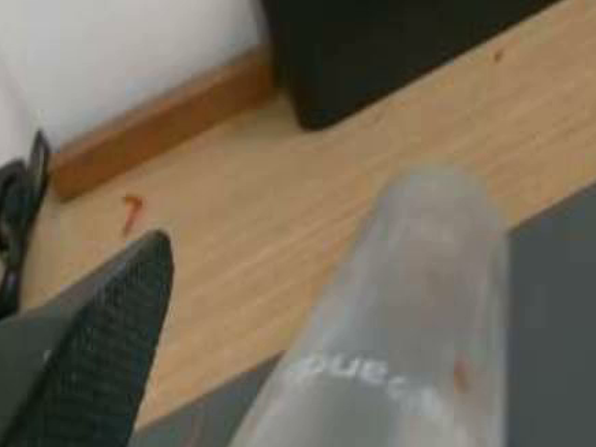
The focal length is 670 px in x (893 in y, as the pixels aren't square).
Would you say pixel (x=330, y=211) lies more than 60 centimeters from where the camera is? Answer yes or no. no
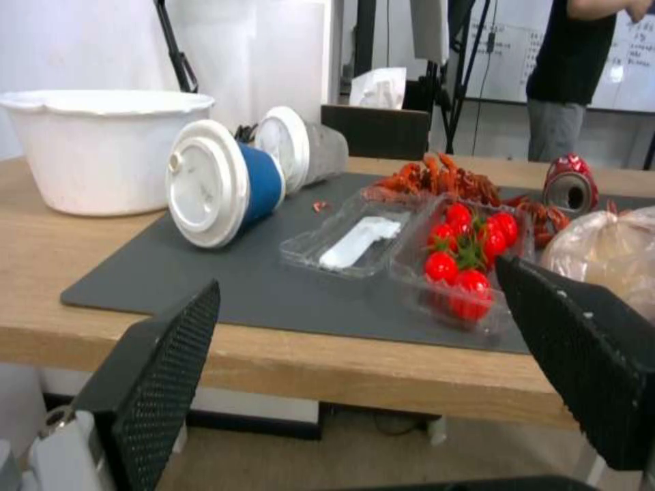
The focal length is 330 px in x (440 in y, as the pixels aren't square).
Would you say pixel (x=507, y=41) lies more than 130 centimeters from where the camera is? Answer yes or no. yes
